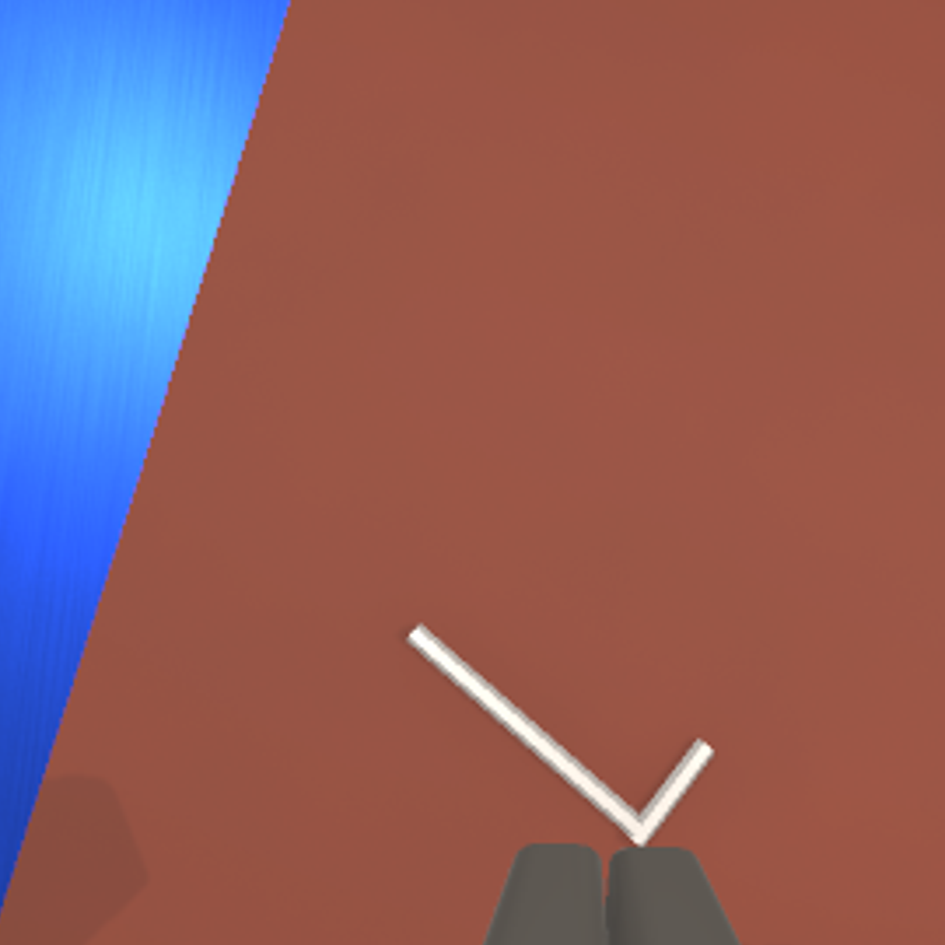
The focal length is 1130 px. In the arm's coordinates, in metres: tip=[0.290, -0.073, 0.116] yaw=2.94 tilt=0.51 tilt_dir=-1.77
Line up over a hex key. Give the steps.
Hex key: pixel (558, 754)
Where the gripper would land: (560, 774)
Gap right in the image: about -0.001 m
Gap up in the image: about 0.004 m
Image right, in the arm's axes = (cos(yaw), sin(yaw)) = (cos(2.94), sin(2.94)) = (-0.980, 0.200)
Image up, in the arm's axes = (-sin(yaw), cos(yaw)) = (-0.200, -0.980)
Move = gap right * image right + gap up * image up = -0.001 * (-0.980, 0.200) + 0.004 * (-0.200, -0.980) = (0.000, -0.004) m
Target = tip + move = (0.290, -0.073) + (0.000, -0.004) = (0.290, -0.077) m
Length of the move = sqrt(0.000^2 + (-0.004)^2) = 0.004 m
Lined up to begin with (within 0.02 m)? 0.004 < 0.02, so yes
